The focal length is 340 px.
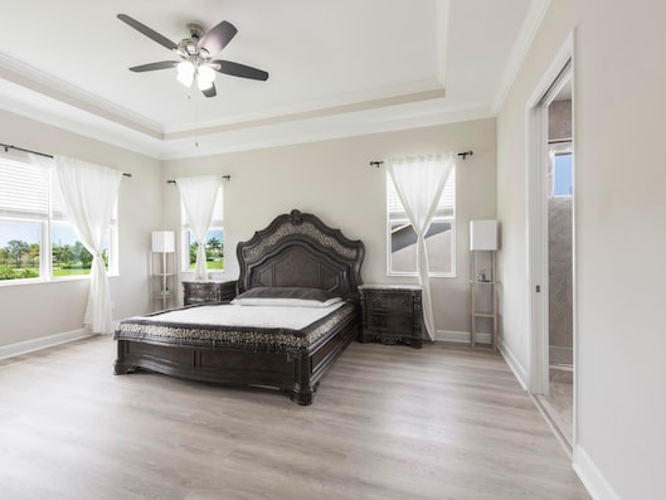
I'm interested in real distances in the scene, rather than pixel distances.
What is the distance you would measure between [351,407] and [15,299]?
3.86m

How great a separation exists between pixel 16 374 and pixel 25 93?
2786mm

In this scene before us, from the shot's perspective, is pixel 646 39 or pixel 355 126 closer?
pixel 646 39

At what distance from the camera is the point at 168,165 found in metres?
5.61

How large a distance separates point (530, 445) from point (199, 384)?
2446mm

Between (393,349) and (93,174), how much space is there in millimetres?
4406

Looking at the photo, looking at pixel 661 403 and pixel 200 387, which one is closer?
pixel 661 403

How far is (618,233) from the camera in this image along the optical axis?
1.50 m

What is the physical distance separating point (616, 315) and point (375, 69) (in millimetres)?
2990

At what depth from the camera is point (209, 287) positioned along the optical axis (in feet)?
15.8

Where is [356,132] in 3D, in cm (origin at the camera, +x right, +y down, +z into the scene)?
(31, -158, 466)

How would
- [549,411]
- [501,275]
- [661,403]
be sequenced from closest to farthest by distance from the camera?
[661,403] → [549,411] → [501,275]

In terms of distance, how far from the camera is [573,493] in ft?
5.55

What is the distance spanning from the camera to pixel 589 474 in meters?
1.72

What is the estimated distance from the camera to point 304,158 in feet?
16.0

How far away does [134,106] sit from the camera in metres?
4.16

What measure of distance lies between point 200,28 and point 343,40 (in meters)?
1.19

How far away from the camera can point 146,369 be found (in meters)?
3.13

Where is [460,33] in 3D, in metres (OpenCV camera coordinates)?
(0.96, -1.66, 2.70)

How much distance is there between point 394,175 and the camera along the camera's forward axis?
443 cm

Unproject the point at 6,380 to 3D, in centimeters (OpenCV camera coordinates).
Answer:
(-290, 116, 287)

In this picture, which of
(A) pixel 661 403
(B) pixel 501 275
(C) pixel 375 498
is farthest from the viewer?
(B) pixel 501 275

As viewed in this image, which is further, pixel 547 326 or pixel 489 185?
pixel 489 185
